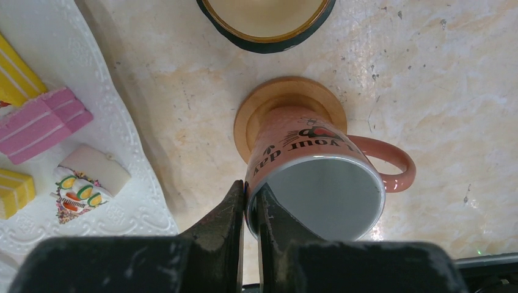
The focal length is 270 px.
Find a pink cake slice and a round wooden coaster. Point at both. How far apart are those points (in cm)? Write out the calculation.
Pink cake slice: pixel (52, 115), depth ≈ 18.4 cm
Round wooden coaster: pixel (290, 91), depth ≈ 19.6 cm
Offset in the image plane ≈ 17.0 cm
Depth offset = 19.6 − 18.4 = 1.2 cm
Distance = √(offset in the image plane² + depth offset²) = √(17.0² + 1.2²) = 17.0 cm
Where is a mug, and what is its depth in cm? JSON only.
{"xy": [346, 202], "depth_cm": 14.7}
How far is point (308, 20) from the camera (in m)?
0.12
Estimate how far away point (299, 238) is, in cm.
7.4
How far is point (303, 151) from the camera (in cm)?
11.7
